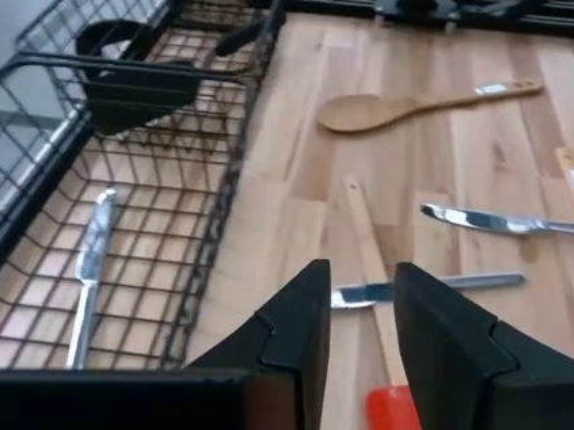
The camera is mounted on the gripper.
is the camera less than 59 cm away from point (129, 228)
(yes/no)
Answer: yes
Of point (122, 44) and point (371, 132), which is a longer way from the camera?
Answer: point (122, 44)
farther from camera: point (310, 82) than point (409, 158)? (yes/no)
Answer: yes
What is the distance between point (310, 82) and point (129, 228), measured point to point? Report lengths in cm. No need to be exact.
Answer: 30 cm
How long would a straight line from point (569, 88) to point (122, 44) be? Report lengths in cm. No need to be exact.
Answer: 60 cm
what depth is point (569, 88) at
Report lengths in cm. No need to be exact.
Answer: 55 cm
